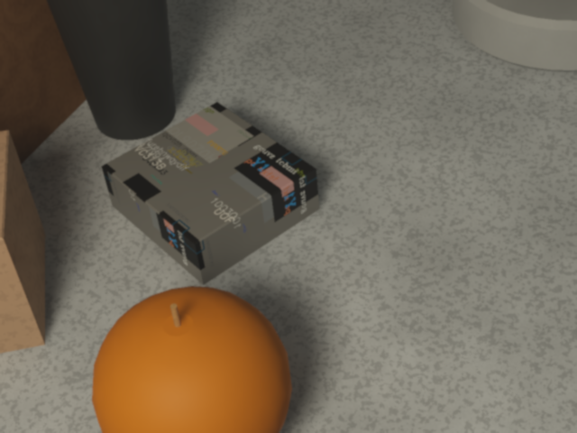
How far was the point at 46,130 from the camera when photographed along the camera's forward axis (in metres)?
0.57

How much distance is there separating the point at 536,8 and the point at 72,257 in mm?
297

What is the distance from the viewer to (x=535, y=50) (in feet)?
1.87

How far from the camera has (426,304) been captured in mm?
455

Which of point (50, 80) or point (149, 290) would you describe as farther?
point (50, 80)

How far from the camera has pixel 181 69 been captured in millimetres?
614

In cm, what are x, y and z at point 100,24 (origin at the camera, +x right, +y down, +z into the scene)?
(-9.6, -9.8, 50.4)

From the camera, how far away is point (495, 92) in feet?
1.87

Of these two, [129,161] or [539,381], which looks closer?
[539,381]

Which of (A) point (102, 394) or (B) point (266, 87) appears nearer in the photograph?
(A) point (102, 394)

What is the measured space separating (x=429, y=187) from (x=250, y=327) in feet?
0.59

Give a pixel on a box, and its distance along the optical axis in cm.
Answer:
[212,190], 48.2 cm

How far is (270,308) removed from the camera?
18.17 inches

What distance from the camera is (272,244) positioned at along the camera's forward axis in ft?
1.62

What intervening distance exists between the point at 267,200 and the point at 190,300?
113 mm

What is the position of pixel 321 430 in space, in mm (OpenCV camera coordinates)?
(14, 89, 410)

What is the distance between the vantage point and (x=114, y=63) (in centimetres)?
52.3

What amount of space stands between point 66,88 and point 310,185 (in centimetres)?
17.6
